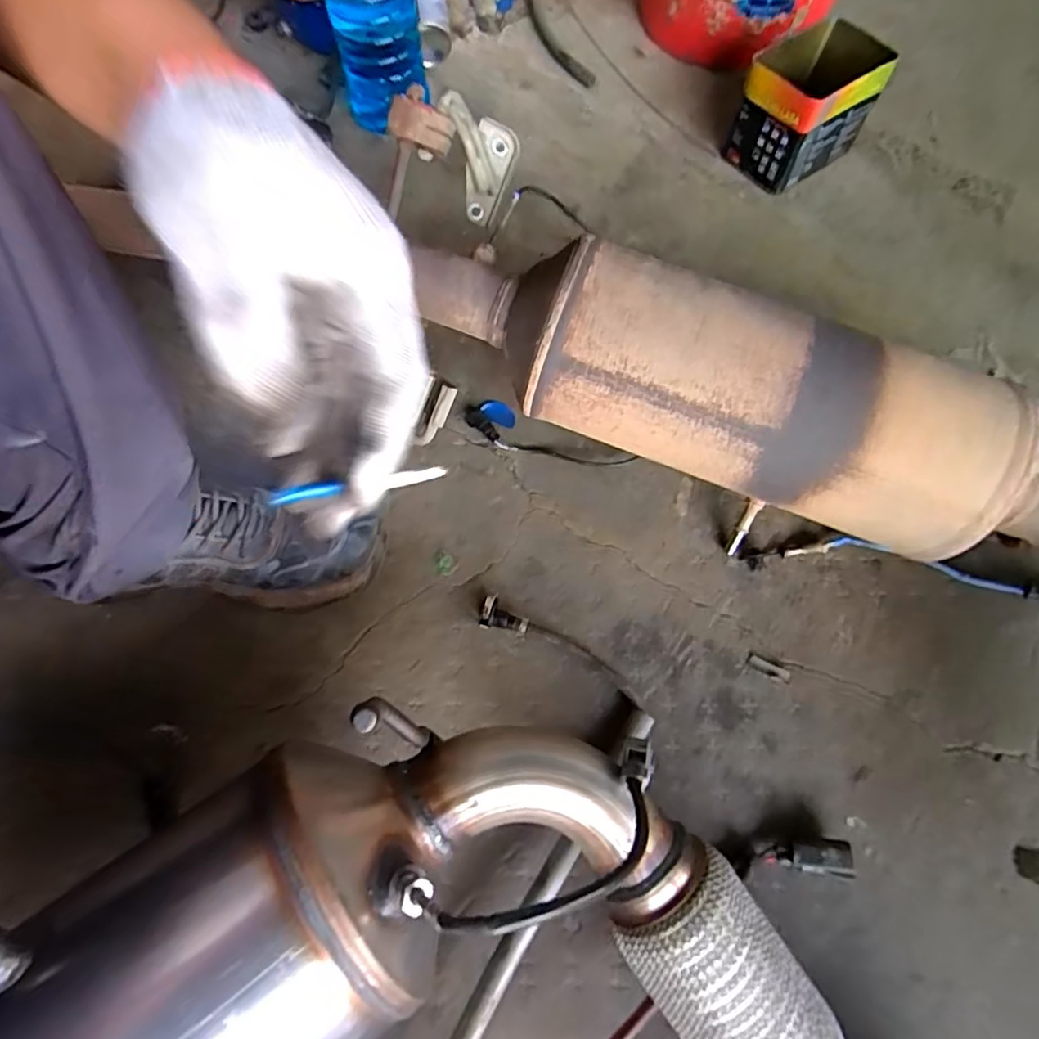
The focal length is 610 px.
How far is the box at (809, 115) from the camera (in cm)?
69.1
